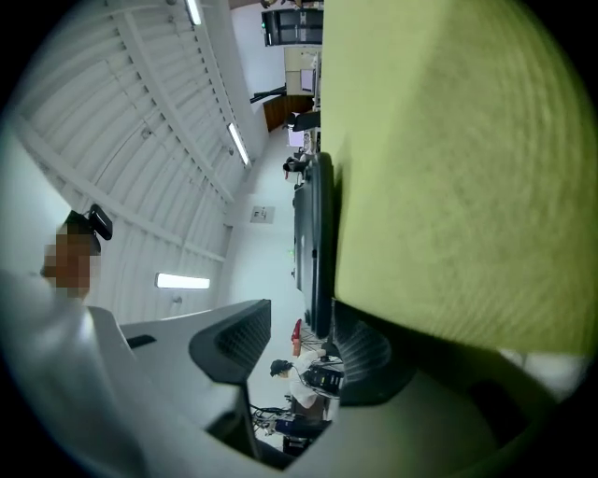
Which object lies further away from the lens, the surface at [178, 190] or the surface at [247, 182]?
=> surface at [247, 182]
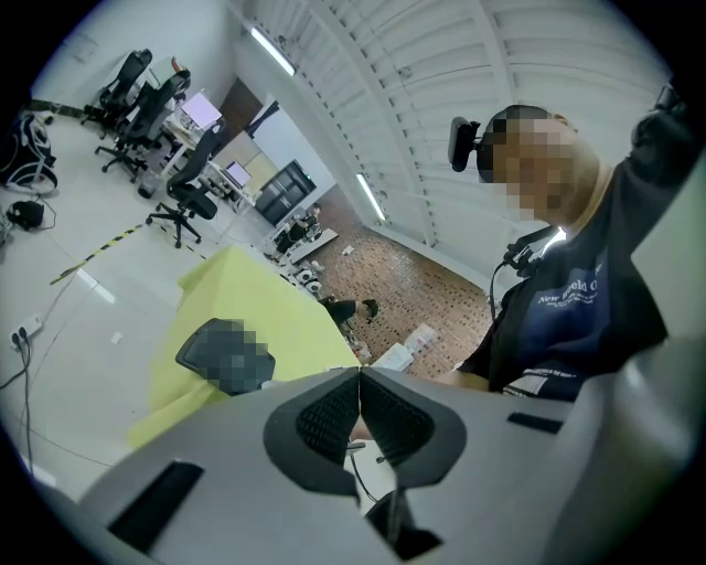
Which object lies further away from the lens, the table at [259, 309] or the calculator at [226, 354]?
=> table
